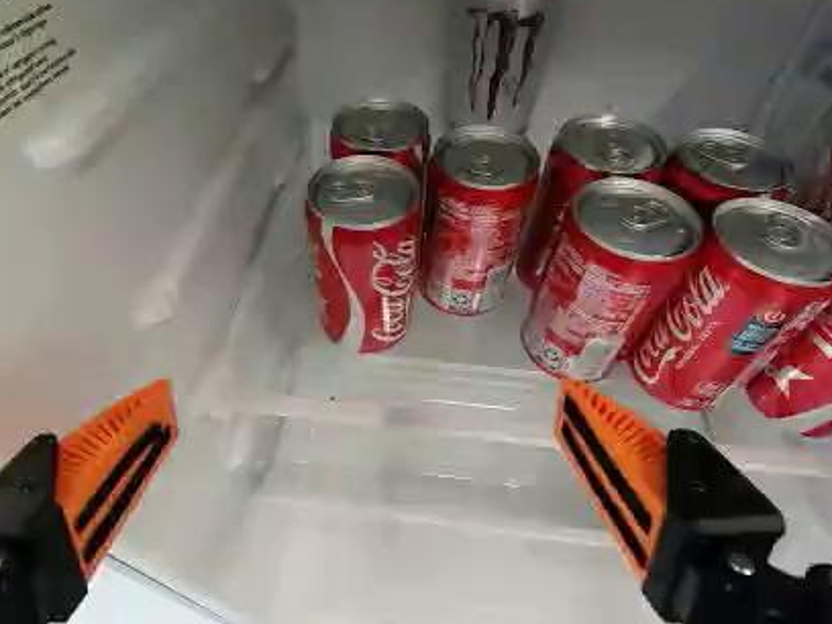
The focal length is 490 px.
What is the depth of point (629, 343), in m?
0.245
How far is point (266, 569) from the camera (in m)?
0.476
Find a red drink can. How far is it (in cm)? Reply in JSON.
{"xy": [366, 198], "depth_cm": 22.6}
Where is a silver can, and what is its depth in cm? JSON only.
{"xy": [506, 19], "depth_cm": 29.9}
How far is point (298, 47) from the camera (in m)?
0.392
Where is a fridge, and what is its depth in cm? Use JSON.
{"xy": [7, 141], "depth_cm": 13.6}
